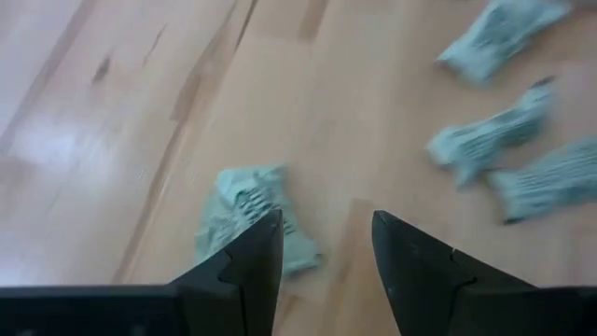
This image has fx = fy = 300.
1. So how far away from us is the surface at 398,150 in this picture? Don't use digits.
one hundred forty-two millimetres
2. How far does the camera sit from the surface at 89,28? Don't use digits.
two hundred one millimetres
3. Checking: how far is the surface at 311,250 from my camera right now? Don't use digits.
one hundred thirty-five millimetres
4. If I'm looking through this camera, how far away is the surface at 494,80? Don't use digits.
one hundred forty-four millimetres
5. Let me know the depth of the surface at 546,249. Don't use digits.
one hundred twenty millimetres
